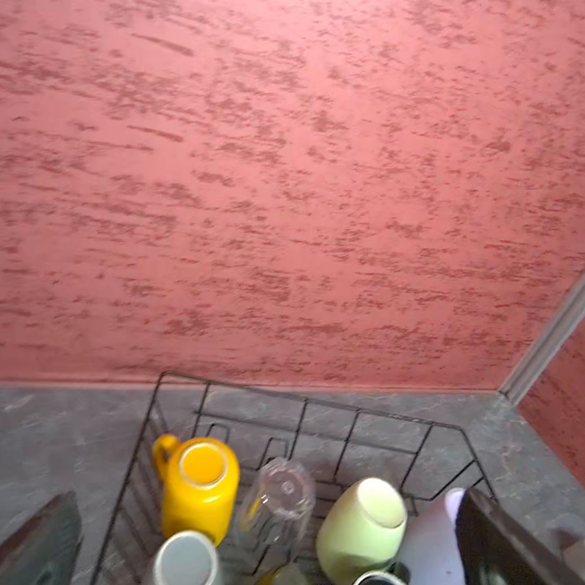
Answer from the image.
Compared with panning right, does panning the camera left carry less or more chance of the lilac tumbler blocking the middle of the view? less
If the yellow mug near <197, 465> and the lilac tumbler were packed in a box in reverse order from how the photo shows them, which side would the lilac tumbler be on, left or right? left
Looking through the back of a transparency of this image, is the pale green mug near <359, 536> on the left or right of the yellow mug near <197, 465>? left
